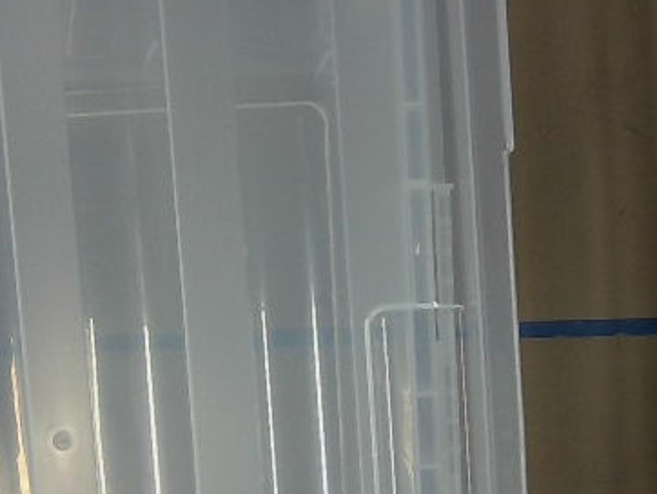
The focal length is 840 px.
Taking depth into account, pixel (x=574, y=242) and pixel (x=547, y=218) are 21 millimeters apart.
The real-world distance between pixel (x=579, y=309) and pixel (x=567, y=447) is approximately 81 millimeters.
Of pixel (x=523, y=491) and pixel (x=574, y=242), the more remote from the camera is pixel (x=574, y=242).
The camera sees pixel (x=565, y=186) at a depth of 481 millimeters.
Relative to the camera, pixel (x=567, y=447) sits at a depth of 481 millimeters.
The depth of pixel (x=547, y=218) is 482 millimeters.
